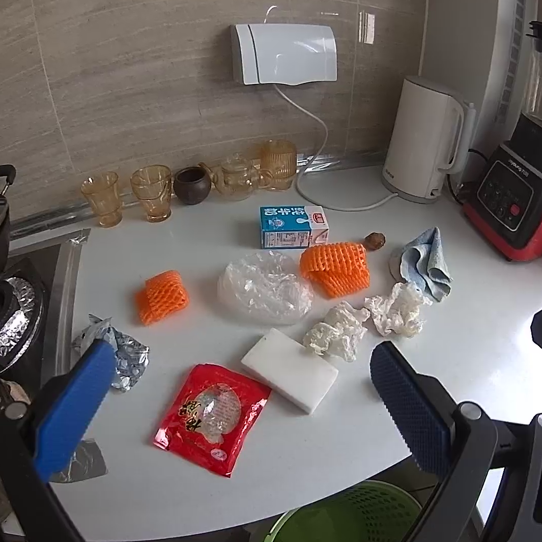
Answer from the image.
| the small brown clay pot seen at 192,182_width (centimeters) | 7.1 |
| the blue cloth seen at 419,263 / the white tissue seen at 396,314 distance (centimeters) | 10.7 |
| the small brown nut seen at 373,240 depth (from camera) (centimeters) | 48.3 |
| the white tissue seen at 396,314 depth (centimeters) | 38.6 |
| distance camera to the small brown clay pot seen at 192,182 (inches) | 22.1 |
